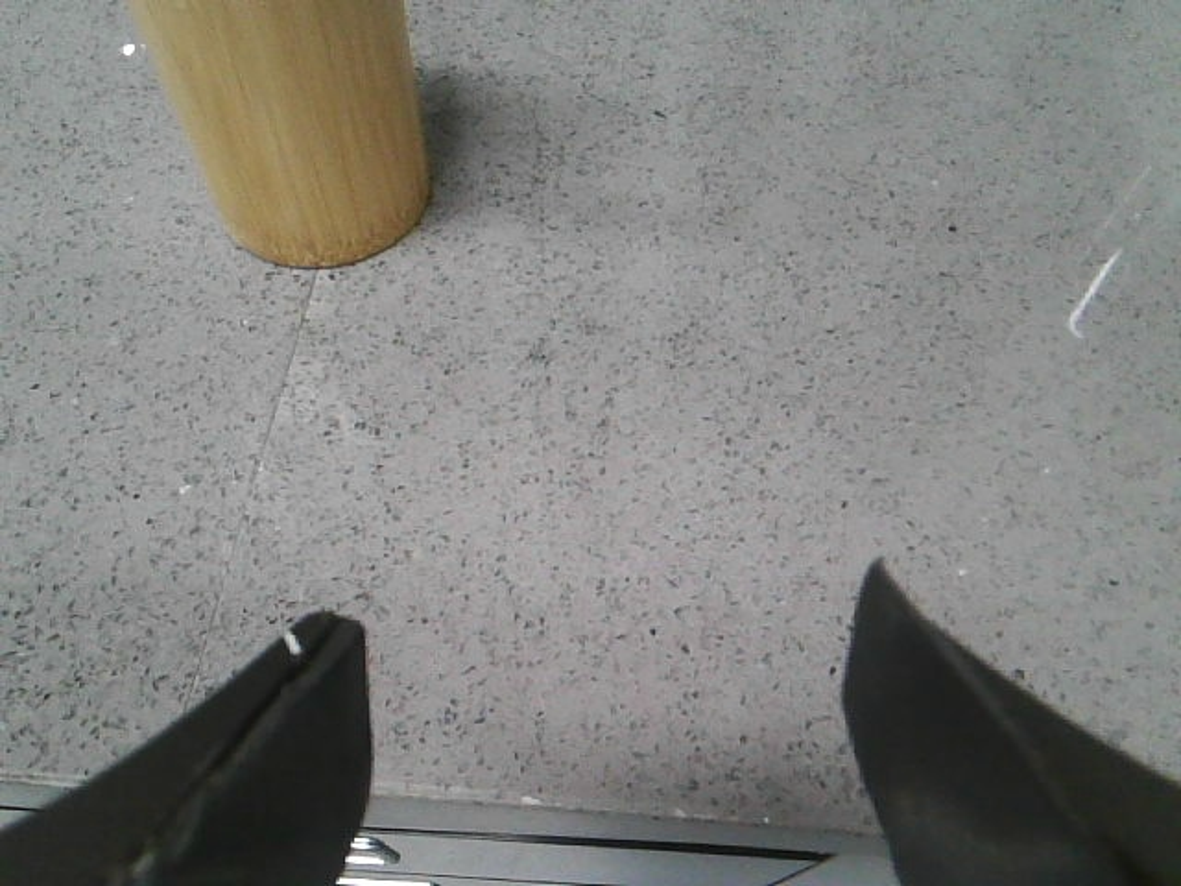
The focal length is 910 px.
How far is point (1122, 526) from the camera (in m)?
0.284
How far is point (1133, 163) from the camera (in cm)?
37.1
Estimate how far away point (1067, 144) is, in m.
0.376
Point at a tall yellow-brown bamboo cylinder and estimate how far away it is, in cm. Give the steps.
Location: (292, 96)
Edge pixels: (191, 138), (418, 107)
Size in the image = sqrt((418 - 191)**2 + (138 - 107)**2) = 229 px
Actual size ~ 7.4 cm
Distance = focal length * actual size / size in the image = 910 * 7.4 / 229 = 29.4 cm
